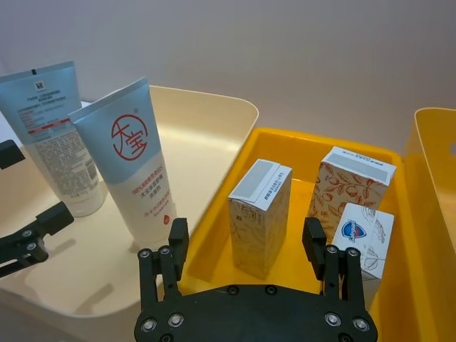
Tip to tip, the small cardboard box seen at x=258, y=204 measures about 11.2 cm.
